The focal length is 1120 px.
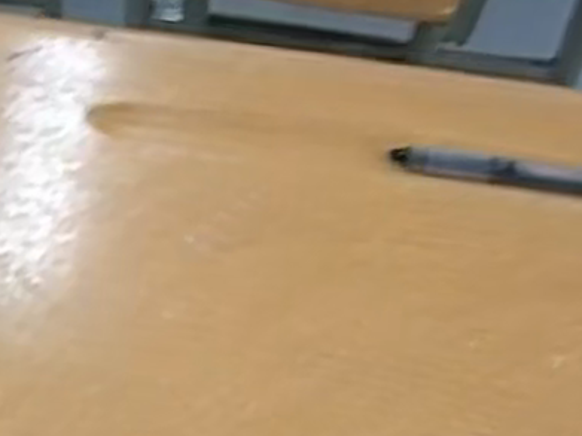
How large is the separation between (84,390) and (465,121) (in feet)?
0.63

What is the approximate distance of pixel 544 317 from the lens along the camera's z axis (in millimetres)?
397

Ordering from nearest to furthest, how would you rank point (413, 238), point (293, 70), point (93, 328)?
point (93, 328), point (413, 238), point (293, 70)

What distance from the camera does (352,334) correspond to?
1.249ft

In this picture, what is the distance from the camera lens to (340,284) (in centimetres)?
39.4

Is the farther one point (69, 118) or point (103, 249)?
point (69, 118)

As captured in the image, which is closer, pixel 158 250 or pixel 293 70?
pixel 158 250

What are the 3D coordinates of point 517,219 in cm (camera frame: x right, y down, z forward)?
(8.3, 0.1, 42.4)

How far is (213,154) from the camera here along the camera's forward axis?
428 millimetres

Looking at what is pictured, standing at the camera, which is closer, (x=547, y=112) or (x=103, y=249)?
(x=103, y=249)

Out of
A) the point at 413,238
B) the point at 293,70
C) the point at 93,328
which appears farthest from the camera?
the point at 293,70

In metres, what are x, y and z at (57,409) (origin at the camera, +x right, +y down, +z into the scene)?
(-0.075, 0.062, 0.352)

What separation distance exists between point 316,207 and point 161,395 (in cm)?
9.8

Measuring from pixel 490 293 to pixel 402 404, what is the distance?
2.26 inches

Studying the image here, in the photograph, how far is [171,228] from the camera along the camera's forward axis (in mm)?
402

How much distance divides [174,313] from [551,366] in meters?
0.13

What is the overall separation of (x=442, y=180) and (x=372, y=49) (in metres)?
0.89

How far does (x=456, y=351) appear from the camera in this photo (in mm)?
381

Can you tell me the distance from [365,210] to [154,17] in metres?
0.90

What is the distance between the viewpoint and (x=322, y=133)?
0.44 metres

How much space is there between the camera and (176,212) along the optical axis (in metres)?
0.41

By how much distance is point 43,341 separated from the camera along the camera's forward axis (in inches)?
14.47

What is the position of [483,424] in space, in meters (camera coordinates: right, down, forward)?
(0.061, 0.066, 0.364)
